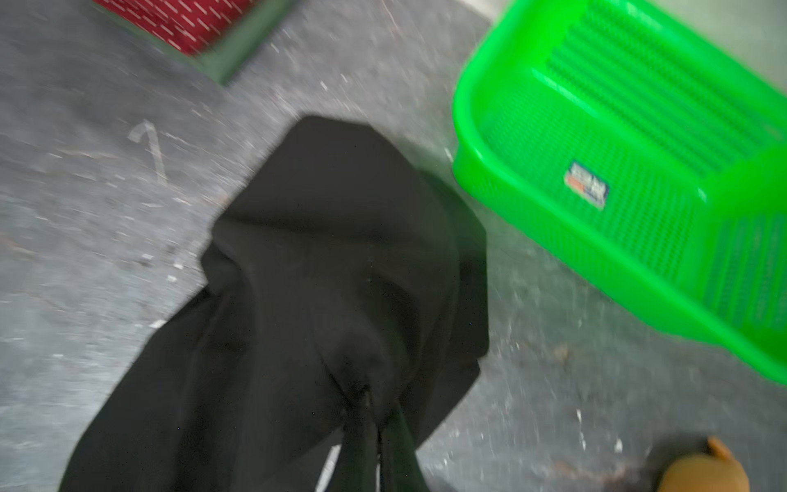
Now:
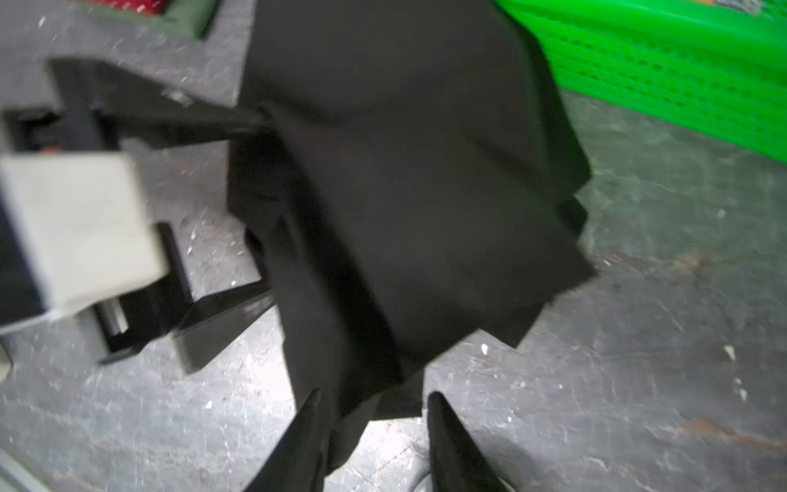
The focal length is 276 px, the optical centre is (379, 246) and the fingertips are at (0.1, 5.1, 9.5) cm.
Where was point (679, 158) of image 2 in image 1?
[561, 282]
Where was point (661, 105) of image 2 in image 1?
[554, 248]
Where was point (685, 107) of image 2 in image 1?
[567, 255]
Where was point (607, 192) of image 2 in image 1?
[521, 296]
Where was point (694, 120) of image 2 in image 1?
[570, 261]
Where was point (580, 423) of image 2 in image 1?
[492, 465]
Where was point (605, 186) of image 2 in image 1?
[520, 292]
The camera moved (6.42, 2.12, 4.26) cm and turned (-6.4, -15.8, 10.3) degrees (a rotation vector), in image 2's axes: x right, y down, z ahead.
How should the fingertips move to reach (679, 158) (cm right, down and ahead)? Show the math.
In image 1: (561, 282)
Lens distortion: small, but non-square pixels can throw off triangulation
Depth by eye ≈ 19.7 cm
Right of the camera ≈ 21.5 cm
Down from the camera ≈ -5.8 cm
From the fingertips = (right, down, depth) − fingertips = (21.5, -5.8, 19.7) − (0.1, 5.1, 9.5) = (21.4, -10.9, 10.2) cm
Would the fingertips close on that exact spot? no
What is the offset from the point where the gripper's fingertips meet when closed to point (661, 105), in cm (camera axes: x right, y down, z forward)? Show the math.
In image 1: (554, 248)
Lens distortion: small, but non-square pixels can throw off triangulation
Depth by eye ≈ 18.1 cm
Right of the camera ≈ 18.6 cm
Down from the camera ≈ -8.6 cm
From the fingertips = (right, down, depth) − fingertips = (18.6, -8.6, 18.1) − (0.1, 5.1, 9.5) = (18.5, -13.7, 8.6) cm
Would the fingertips close on that exact spot? no
